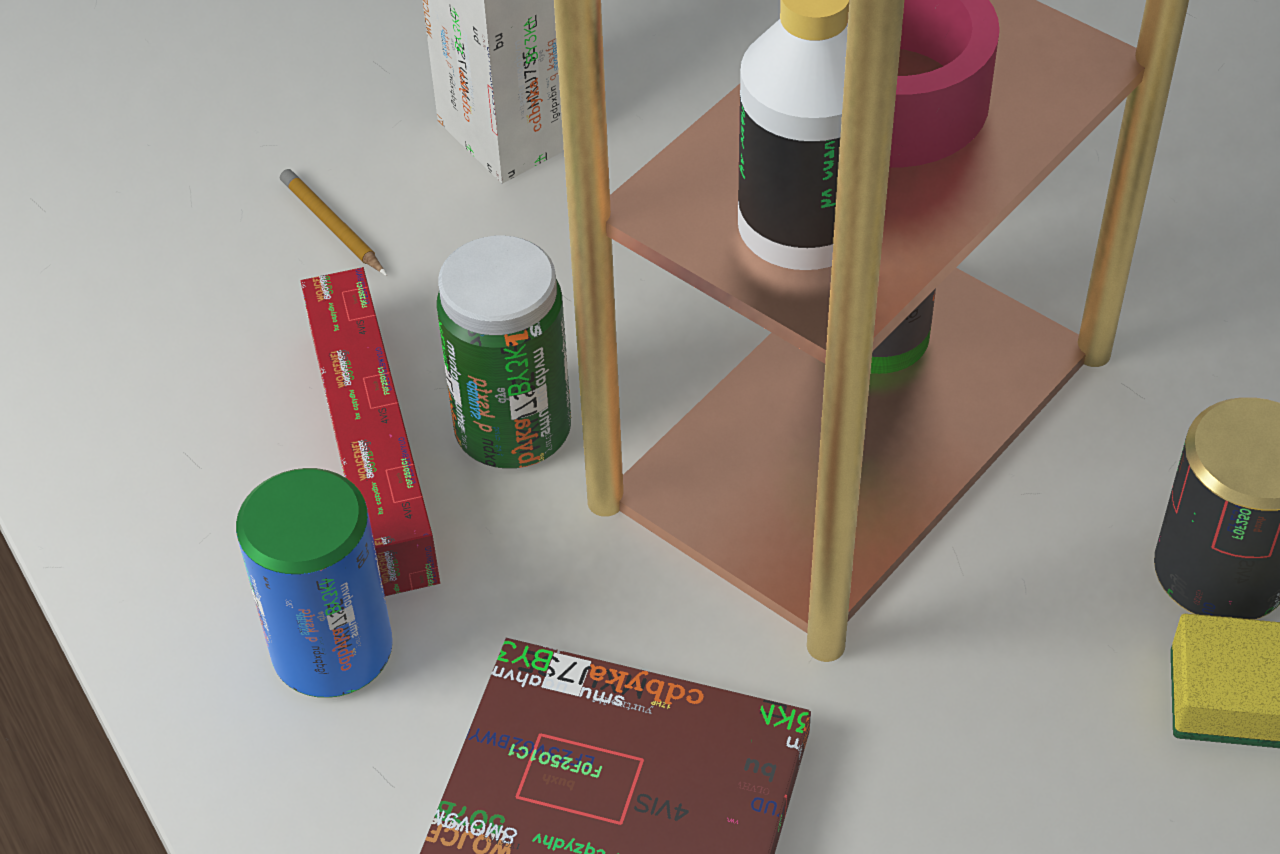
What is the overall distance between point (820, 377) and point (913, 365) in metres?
0.056

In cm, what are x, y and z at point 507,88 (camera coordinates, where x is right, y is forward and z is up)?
(-8.2, 135.4, 21.0)

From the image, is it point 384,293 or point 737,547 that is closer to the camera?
point 737,547

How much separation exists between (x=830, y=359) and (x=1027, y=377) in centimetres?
32.8

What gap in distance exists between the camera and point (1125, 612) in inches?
46.80

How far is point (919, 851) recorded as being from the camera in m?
1.100

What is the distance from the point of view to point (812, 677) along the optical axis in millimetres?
1167

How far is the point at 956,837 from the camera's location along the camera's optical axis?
110.4 centimetres

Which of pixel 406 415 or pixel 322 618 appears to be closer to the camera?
pixel 322 618

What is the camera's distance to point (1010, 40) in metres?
1.137

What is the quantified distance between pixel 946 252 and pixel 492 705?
332 millimetres

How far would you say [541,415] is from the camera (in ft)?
4.024

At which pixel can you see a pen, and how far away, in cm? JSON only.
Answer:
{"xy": [331, 220], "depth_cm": 137.9}

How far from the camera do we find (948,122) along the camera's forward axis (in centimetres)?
106.5

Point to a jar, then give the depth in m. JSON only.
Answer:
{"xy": [504, 351], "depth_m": 1.175}

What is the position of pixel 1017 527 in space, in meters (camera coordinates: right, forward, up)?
(0.212, 1.227, -0.057)

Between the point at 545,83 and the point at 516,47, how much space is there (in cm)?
4.4

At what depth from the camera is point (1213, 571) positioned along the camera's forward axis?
3.766ft
